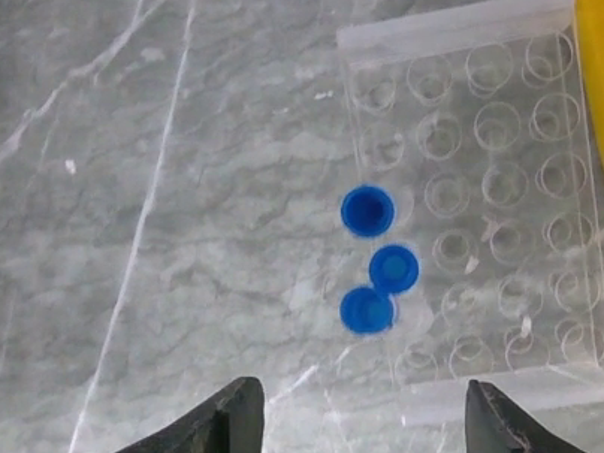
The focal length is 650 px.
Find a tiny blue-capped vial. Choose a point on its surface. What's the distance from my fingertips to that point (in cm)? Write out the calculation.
Where the fingertips would meet: at (363, 397), depth ≈ 14.9 cm
Tiny blue-capped vial: at (365, 205), depth ≈ 16.2 cm
Ahead = object depth − fingertip depth = 16.2 − 14.9 = 1.3 cm
Right of the fingertips ≈ 0.0 cm
Down from the fingertips ≈ -4.6 cm
Straight-line distance = √(ahead² + right² + down²) = √(1.3² + 0.0² + (-4.6)²) = 4.8 cm
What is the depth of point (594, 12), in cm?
21.8
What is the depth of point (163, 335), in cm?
26.1
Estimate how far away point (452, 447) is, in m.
0.260
